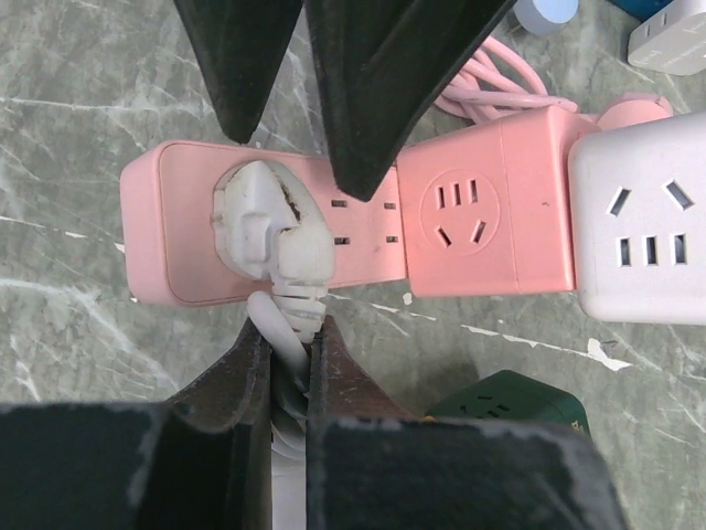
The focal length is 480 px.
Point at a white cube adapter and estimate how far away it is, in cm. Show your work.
Pixel: (683, 215)
Endpoints: (680, 116), (680, 324)
Size in the image = 324 - 116 = 208 px
True size: about 5.4 cm
Distance = focal length * true size / size in the image = 480 * 5.4 / 208 = 12.5 cm
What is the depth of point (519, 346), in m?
0.296
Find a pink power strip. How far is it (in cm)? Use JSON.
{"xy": [177, 221], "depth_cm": 12.5}
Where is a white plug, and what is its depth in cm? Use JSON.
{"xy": [269, 226], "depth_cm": 12.2}
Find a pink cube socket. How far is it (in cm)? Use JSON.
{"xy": [485, 215], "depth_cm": 15.8}
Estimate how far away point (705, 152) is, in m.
0.115
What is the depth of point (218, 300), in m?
0.134
